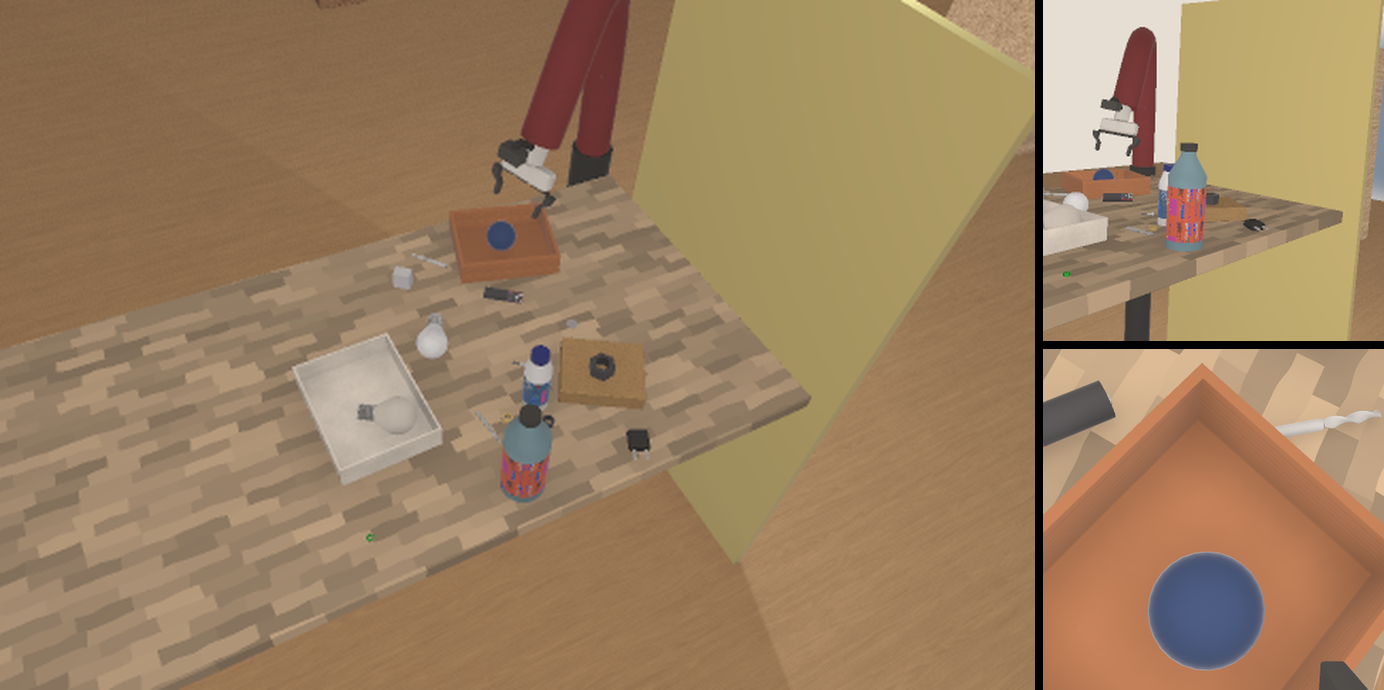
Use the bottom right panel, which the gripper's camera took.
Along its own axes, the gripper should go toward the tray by 4.6 cm to the left and 1.1 cm up.
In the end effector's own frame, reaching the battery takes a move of 7.9 cm to the left, 8.7 cm up and 11.0 cm forward.
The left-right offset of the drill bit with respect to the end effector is 8.0 cm to the right.
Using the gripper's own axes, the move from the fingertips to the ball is 0.7 cm to the right, 0.4 cm up and 4.6 cm forward.
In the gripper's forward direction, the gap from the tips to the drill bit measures 14.3 cm.
